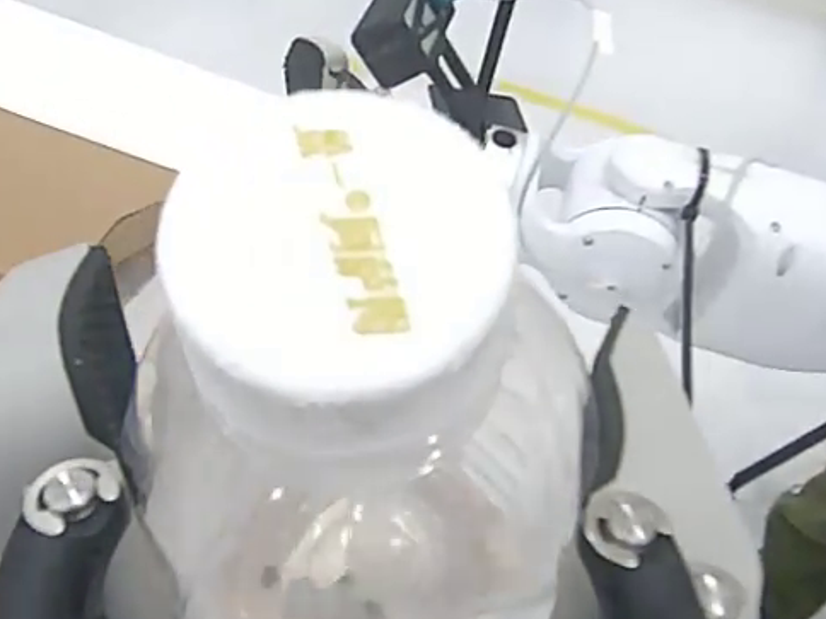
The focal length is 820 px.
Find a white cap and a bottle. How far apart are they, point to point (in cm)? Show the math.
White cap: pixel (335, 261), depth: about 8.7 cm
Bottle: pixel (357, 393), depth: about 8.0 cm
Difference across the image: about 1.4 cm
Depth difference = 8.7 - 8.0 = 0.7 cm
Straight-line distance = sqrt(difference across the image^2 + depth difference^2) = sqrt(1.4^2 + 0.7^2) = 1.6 cm
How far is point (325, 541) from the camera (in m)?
0.10
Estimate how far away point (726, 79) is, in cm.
351.9
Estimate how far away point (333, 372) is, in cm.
8.0
